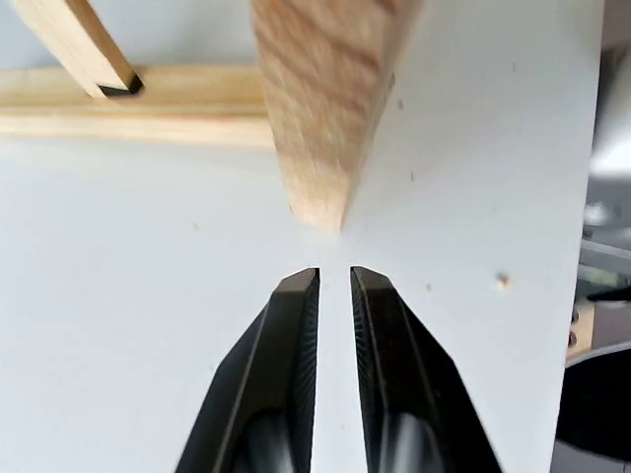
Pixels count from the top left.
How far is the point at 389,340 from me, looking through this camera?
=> That's 2.5 inches.
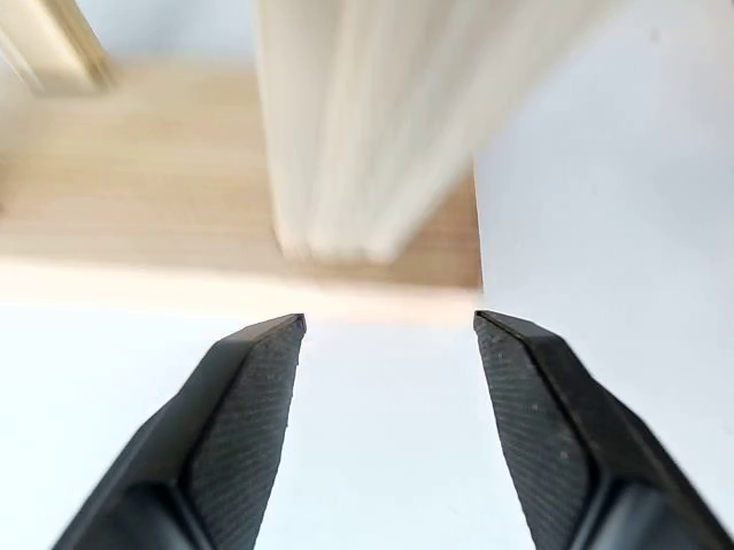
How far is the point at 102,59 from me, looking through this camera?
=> That's 7.4 inches.
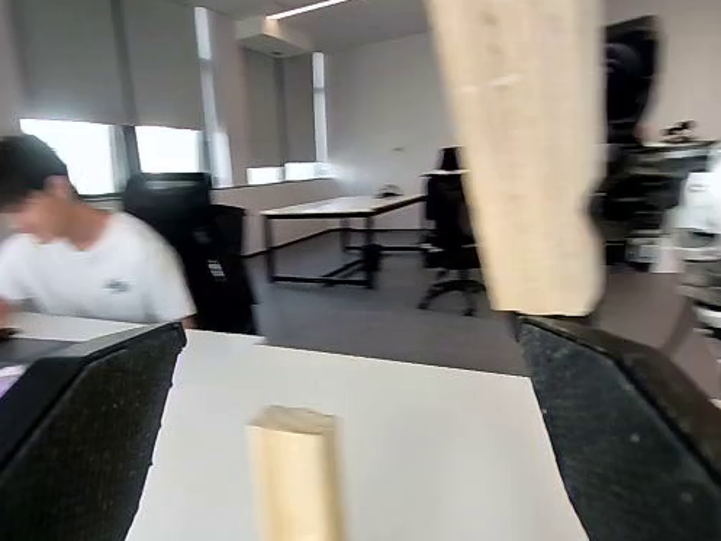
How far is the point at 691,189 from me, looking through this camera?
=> That's 10.0 inches.
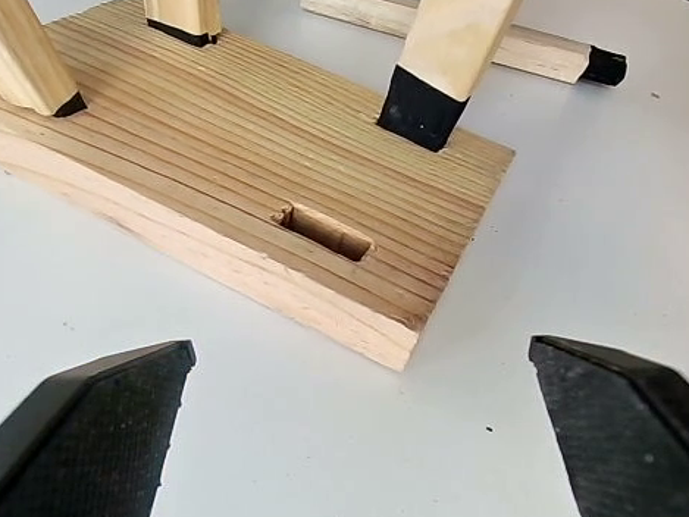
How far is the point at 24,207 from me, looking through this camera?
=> That's 7.8 inches.
